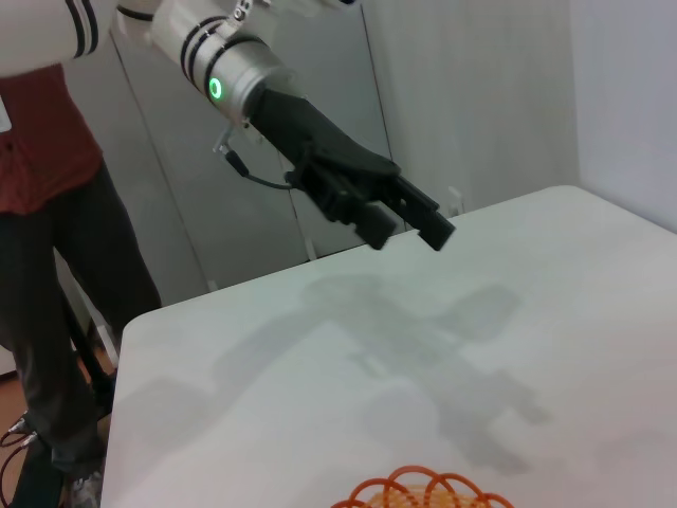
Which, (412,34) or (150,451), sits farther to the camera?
(412,34)

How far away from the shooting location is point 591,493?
1.390ft

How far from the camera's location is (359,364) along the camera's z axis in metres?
0.597

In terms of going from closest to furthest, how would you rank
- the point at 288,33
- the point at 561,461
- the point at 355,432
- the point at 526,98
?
the point at 561,461 → the point at 355,432 → the point at 526,98 → the point at 288,33

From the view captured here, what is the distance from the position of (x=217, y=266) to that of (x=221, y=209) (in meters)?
0.182

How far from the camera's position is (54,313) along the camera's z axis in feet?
4.566

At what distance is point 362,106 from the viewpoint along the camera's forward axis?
5.690 ft

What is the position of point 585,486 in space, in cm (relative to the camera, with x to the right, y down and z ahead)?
(15.9, 15.3, 43.0)

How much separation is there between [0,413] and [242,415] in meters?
1.798

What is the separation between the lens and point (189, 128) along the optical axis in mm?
1678

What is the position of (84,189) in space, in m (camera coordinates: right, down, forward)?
(-0.546, -0.139, 1.350)

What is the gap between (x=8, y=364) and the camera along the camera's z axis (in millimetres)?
2204

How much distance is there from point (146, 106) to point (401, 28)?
68.0 centimetres

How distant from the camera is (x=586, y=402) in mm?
498

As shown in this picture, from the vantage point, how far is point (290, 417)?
549mm

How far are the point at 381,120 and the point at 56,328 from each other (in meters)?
0.968

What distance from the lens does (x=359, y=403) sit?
547 mm

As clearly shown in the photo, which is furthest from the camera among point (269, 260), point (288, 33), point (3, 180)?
point (269, 260)

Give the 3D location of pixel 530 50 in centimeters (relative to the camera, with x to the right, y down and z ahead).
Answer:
(26.2, -29.1, 91.4)

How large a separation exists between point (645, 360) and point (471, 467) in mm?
181

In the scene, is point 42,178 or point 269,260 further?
point 269,260

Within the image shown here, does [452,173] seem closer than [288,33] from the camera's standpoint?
Yes

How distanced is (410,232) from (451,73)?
0.504 m
